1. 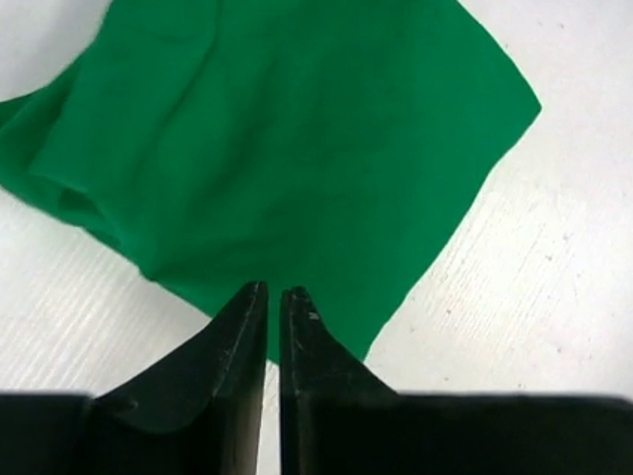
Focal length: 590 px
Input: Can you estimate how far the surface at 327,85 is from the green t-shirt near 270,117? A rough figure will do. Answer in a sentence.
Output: The estimated distance from the surface at 327,85 to the green t-shirt near 270,117 is 29 millimetres.
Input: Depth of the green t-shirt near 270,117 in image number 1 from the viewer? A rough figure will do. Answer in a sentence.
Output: The range from the camera to the green t-shirt near 270,117 in image number 1 is 245 millimetres.
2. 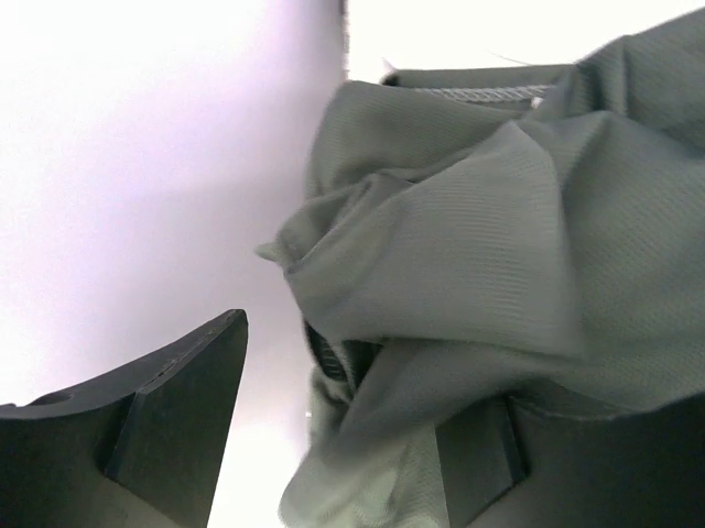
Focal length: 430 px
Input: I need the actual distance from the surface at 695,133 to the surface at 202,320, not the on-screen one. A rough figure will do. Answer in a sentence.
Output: A straight line from the surface at 695,133 to the surface at 202,320 would be 202 millimetres long.
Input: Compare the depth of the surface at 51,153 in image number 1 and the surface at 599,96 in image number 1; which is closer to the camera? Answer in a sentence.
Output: Comparing the surface at 51,153 in image number 1 with the surface at 599,96 in image number 1, the nearer to the camera is the surface at 51,153 in image number 1.
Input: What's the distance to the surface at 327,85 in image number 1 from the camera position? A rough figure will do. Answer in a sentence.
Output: The surface at 327,85 in image number 1 is at a depth of 251 millimetres.
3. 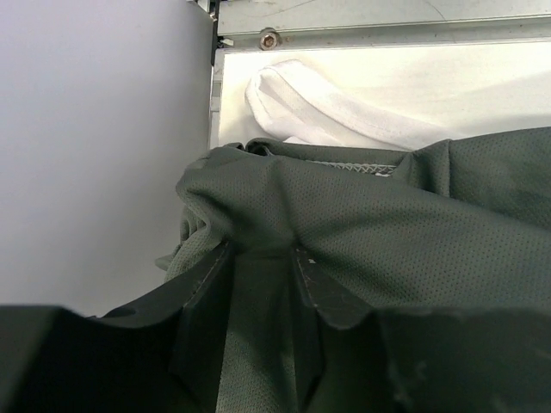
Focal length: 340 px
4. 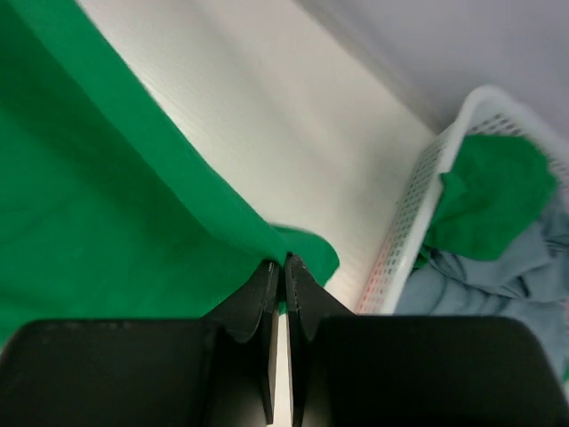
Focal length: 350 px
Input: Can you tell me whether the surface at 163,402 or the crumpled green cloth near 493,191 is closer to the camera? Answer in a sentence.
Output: The surface at 163,402 and the crumpled green cloth near 493,191 differ in depth, and the closer of them is the surface at 163,402.
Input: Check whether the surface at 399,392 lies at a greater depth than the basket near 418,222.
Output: no
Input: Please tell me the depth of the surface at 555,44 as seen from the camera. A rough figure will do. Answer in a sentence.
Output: The surface at 555,44 lies at roughly 318 millimetres from the camera.
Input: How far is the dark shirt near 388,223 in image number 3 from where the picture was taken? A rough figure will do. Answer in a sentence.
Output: Along the camera's viewing axis, the dark shirt near 388,223 in image number 3 is 125 millimetres out.
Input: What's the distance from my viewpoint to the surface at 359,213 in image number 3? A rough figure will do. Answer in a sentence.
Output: The z-distance from the camera to the surface at 359,213 in image number 3 is 126 millimetres.
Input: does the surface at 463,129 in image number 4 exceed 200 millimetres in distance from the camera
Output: yes
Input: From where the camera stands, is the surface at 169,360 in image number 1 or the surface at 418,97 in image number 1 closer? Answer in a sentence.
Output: Between the surface at 169,360 in image number 1 and the surface at 418,97 in image number 1, the one closer to the camera is the surface at 169,360 in image number 1.
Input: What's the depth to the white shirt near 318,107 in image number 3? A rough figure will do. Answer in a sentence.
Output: The distance between the camera and the white shirt near 318,107 in image number 3 comes out to 167 millimetres.
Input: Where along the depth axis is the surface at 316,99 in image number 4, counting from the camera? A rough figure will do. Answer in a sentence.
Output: The z-distance from the camera to the surface at 316,99 in image number 4 is 409 millimetres.
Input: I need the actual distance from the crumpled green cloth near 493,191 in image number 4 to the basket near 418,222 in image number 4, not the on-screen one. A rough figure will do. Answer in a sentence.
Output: Between the crumpled green cloth near 493,191 in image number 4 and the basket near 418,222 in image number 4, the distance is 111 millimetres.
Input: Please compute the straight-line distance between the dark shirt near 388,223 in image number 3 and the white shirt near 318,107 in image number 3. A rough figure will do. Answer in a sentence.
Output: Between the dark shirt near 388,223 in image number 3 and the white shirt near 318,107 in image number 3, the distance is 73 millimetres.
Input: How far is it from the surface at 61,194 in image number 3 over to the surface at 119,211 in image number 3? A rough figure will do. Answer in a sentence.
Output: From the surface at 61,194 in image number 3 to the surface at 119,211 in image number 3 it is 35 millimetres.
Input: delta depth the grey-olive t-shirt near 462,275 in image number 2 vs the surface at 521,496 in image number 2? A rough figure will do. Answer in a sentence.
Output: The extra depth of the grey-olive t-shirt near 462,275 in image number 2 over the surface at 521,496 in image number 2 is 31 millimetres.
